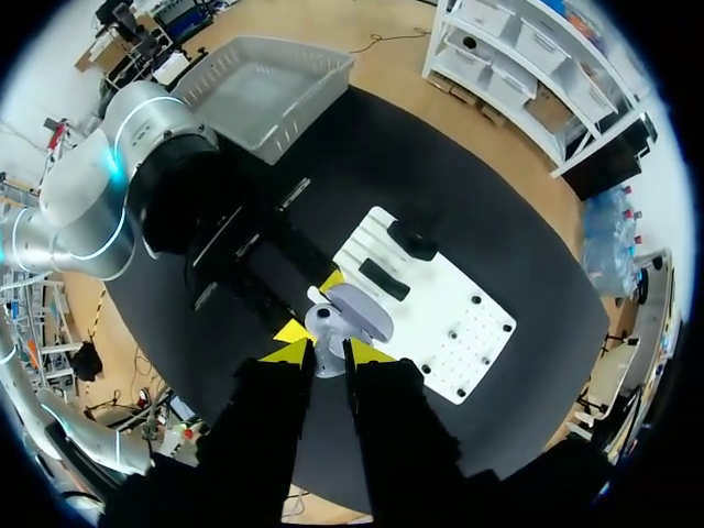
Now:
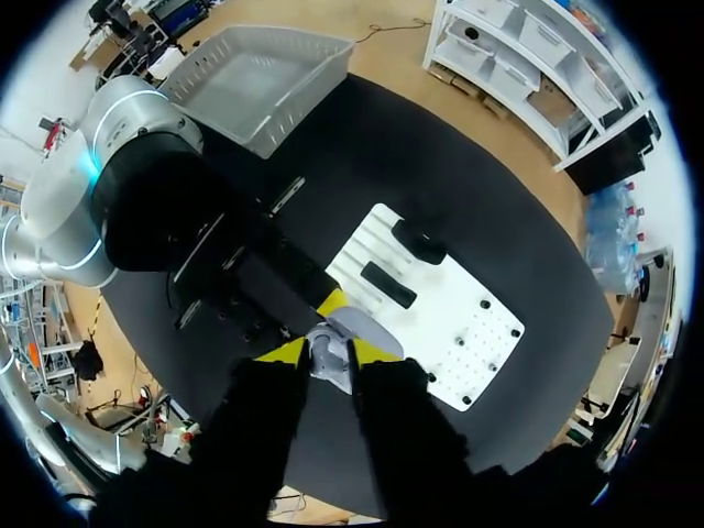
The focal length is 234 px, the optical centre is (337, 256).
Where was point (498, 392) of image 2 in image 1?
[493, 386]
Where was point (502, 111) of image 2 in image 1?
[499, 119]
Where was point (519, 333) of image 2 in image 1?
[511, 328]
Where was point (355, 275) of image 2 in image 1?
[354, 271]
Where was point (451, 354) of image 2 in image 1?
[444, 347]
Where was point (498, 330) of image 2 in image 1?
[490, 325]
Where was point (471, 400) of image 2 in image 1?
[465, 393]
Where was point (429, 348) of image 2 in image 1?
[423, 340]
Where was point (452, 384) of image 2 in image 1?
[446, 377]
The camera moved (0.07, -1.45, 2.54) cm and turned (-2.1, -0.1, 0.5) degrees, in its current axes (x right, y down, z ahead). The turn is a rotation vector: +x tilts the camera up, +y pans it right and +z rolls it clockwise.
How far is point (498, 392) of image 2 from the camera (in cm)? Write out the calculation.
Same point in image 1: (493, 386)
Lens distortion: too large to triangulate
Estimated depth ≈ 25.4 cm
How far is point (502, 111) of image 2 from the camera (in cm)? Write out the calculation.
Same point in image 1: (499, 119)
Lens distortion: too large to triangulate
Estimated depth ≈ 98.5 cm
